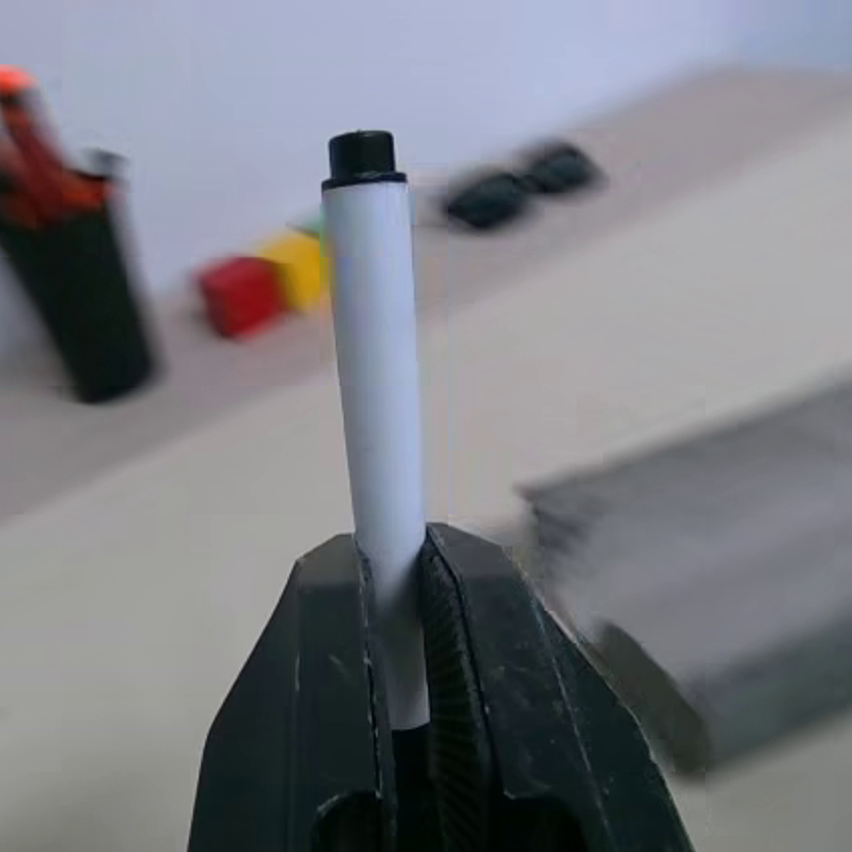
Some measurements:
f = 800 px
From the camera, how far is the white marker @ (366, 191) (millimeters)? roughly 84mm
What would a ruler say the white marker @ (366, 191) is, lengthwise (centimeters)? roughly 7.0cm
